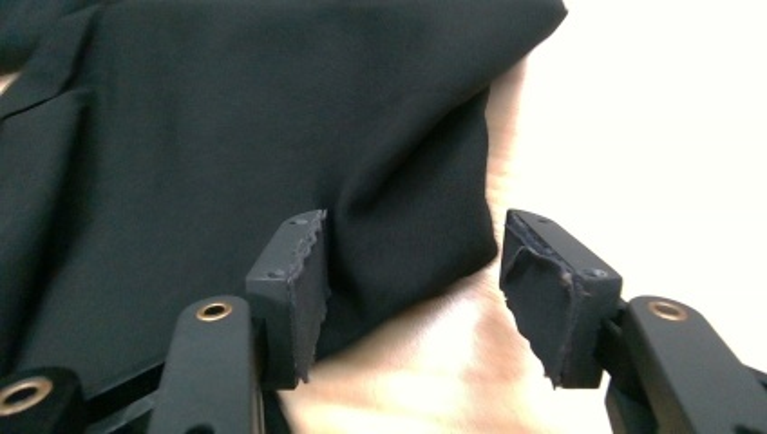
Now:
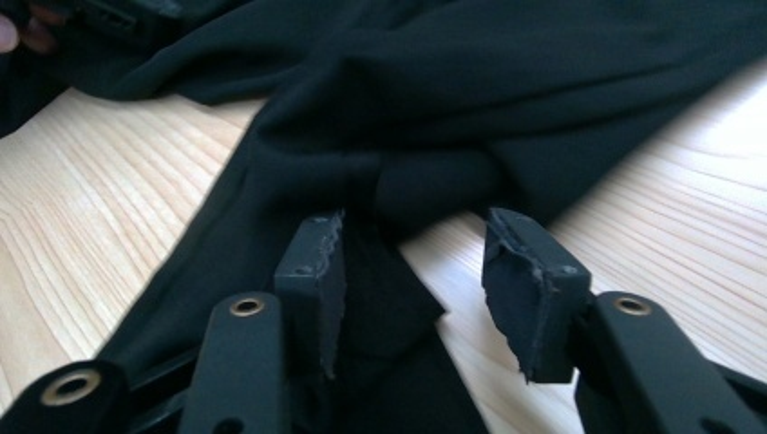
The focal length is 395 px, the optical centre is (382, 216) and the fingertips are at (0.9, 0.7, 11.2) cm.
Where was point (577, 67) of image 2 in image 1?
[239, 0]
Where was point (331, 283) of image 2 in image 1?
out of view
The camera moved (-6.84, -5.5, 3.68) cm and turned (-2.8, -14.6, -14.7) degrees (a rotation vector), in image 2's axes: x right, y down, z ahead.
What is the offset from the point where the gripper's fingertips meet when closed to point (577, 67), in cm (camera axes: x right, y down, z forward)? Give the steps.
Same point in image 1: (239, 0)
Lens distortion: small
Corrected for the turn = (239, 0) rotated by (2.8, 14.6, 14.7) degrees = (402, -33)
Shift in x = 402 - 577 = -175 px
Pixels from centre = 402 - 382 = 20 px
Depth = (focal length * move right - pixels from centre * move ahead) / shift = (395 * (-6.84) - 20 * 3.68) / (-175) = (-2701.8 - 73.6) / (-175) = -2775.4 / (-175) = 15.9 cm
Right of the camera = (x - centre x) * depth / focal length = (577 - 382) * 15.9 / 395 = 7.8 cm
Down from the camera = (y - centre y) * depth / focal length = (67 - 216) * 15.9 / 395 = -6.0 cm
Offset = (right, down, depth) - fingertips = (7.8, -6.0, 15.9) - (0.9, 0.7, 11.2) = (6.9, -6.7, 4.7) cm
Between the fingers? no
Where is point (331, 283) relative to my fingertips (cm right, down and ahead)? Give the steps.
Same point in image 1: out of view, so can't triangulate
Depth by eye ~ 8.3 cm
Right of the camera = (x - centre x) * depth / focal length = (331 - 382) * 8.3 / 395 = -1.1 cm
Down from the camera = (y - centre y) * depth / focal length = (283 - 216) * 8.3 / 395 = 1.4 cm
Offset = (right, down, depth) - fingertips = (-1.1, 1.4, 8.3) - (0.9, 0.7, 11.2) = (-2.0, 0.7, -2.9) cm
Between the fingers? maybe
